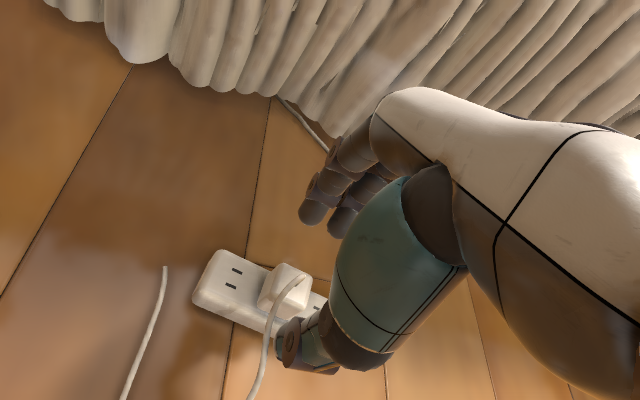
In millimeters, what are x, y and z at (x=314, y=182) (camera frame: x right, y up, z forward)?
(-4, 11, 225)

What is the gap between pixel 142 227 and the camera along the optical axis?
263 mm

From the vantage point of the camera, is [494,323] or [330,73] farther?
[494,323]

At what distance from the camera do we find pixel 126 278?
0.787 ft

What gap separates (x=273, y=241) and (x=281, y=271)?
8.0cm

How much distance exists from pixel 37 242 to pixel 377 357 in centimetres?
23.2

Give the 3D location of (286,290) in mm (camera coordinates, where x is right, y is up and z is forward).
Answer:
(-19, -52, 199)

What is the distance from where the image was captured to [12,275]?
0.211 metres

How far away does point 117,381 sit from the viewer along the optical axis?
0.209 metres

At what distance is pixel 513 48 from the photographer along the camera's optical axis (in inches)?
13.13

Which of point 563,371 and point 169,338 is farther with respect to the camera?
point 169,338

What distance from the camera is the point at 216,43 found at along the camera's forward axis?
0.315m

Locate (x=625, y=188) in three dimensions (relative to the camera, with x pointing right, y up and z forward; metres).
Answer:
(0.054, 0.002, 0.061)

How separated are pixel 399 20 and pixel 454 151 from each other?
0.282 meters

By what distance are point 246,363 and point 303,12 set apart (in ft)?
0.941

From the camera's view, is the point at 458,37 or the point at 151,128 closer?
the point at 151,128

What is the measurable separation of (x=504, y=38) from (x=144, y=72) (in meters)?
0.350

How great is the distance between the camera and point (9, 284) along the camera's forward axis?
207 mm

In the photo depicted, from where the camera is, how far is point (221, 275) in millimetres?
245

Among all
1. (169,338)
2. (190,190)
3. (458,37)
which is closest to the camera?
(169,338)

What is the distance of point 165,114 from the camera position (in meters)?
0.327

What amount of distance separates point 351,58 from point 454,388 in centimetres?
34.4

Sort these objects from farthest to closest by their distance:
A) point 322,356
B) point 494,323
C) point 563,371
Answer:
point 494,323 > point 322,356 > point 563,371
